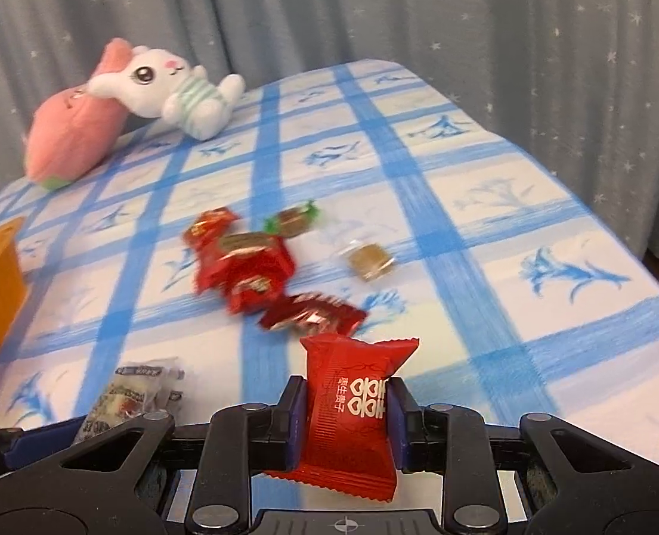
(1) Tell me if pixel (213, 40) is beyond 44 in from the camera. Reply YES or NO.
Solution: NO
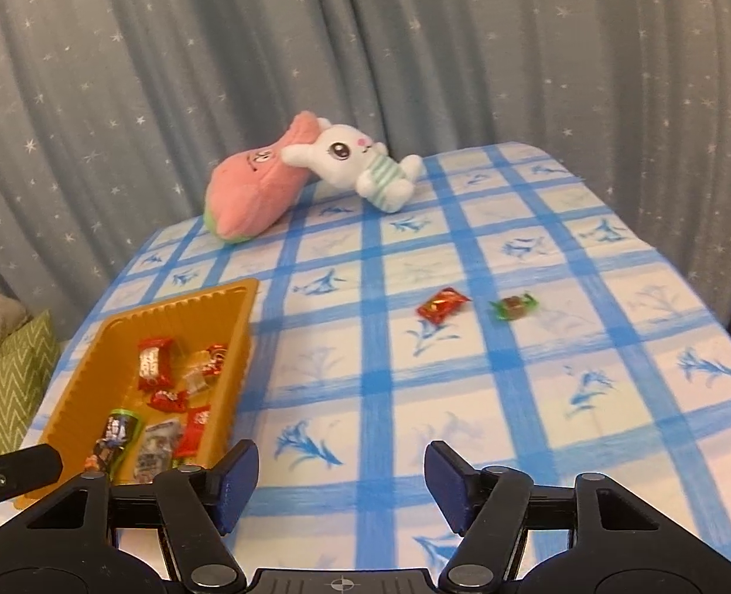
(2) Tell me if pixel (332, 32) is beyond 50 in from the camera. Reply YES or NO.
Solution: NO
